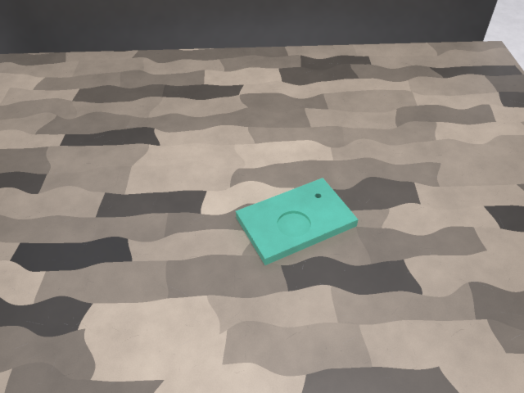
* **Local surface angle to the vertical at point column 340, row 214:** 90°
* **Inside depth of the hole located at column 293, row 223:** 5 millimetres
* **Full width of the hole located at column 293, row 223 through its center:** 40 millimetres
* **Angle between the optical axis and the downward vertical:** 43°
